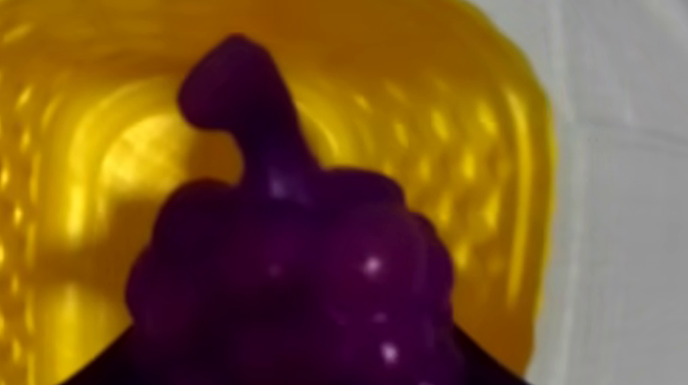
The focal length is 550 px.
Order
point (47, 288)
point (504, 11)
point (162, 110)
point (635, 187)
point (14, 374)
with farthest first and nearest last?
point (635, 187), point (504, 11), point (162, 110), point (47, 288), point (14, 374)

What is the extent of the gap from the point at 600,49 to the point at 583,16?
0.79 inches

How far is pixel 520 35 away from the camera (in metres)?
0.251

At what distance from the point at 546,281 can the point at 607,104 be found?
10.0 centimetres

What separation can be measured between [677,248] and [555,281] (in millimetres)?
98

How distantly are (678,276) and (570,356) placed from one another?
9.3 cm

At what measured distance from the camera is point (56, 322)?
187 mm

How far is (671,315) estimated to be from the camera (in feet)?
0.941

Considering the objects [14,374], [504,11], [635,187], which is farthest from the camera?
[635,187]

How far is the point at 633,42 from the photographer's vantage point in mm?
270

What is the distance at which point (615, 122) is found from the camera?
0.268 meters

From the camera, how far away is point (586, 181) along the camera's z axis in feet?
0.866

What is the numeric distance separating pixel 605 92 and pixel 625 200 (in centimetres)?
6.0

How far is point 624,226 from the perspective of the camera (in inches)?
10.71

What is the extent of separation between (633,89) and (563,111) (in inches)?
2.18

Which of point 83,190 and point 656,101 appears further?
point 656,101

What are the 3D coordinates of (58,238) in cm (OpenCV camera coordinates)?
(-10.8, 1.7, 18.6)

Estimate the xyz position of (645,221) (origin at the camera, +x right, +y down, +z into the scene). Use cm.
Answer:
(17.2, 1.5, 27.6)

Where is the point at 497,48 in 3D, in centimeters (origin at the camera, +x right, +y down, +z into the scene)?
(7.4, -6.9, 24.8)

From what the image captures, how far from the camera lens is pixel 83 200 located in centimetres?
19.4

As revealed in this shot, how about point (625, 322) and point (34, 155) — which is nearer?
point (34, 155)

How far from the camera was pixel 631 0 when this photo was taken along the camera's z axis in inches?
10.61

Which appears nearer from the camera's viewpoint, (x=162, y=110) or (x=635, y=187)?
(x=162, y=110)
